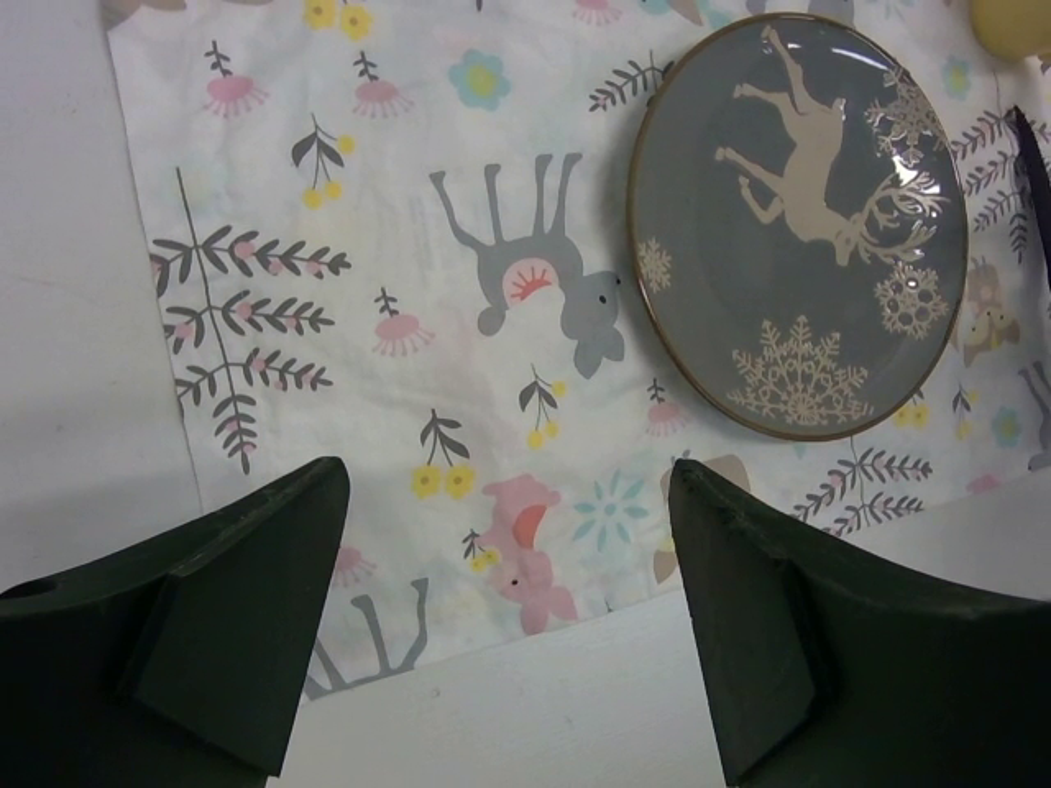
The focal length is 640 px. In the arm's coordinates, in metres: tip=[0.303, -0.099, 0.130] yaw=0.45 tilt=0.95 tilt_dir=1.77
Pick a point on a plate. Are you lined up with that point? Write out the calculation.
Plate: at (797, 214)
Going straight down, the gripper lands at: (415, 448)
Error right in the picture ~ 0.195 m
Error up in the picture ~ 0.118 m
Picture right, in the arm's axes = (cos(yaw), sin(yaw)) = (cos(0.45), sin(0.45)) = (0.900, 0.435)
Picture up, in the arm's axes = (-sin(yaw), cos(yaw)) = (-0.435, 0.900)
Move = error right * picture right + error up * picture up = 0.195 * (0.900, 0.435) + 0.118 * (-0.435, 0.900) = (0.124, 0.191) m
Target = tip + move = (0.303, -0.099) + (0.124, 0.191) = (0.427, 0.092) m
Distance to move = sqrt(0.124**2 + 0.191**2) = 0.228 m
Lined up (within 0.02 m)? 0.228 >= 0.02, so no
